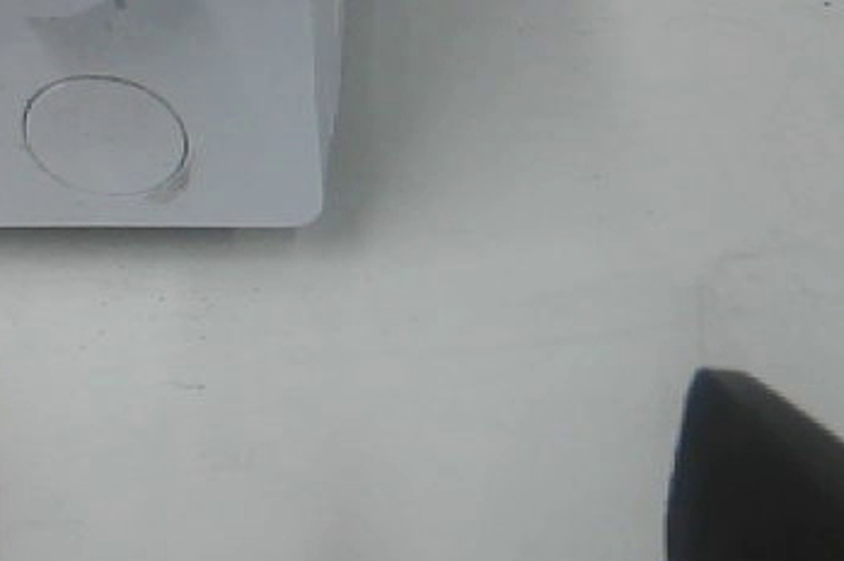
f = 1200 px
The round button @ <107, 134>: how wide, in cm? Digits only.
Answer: 3.5
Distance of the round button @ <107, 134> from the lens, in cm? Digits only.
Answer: 26.2
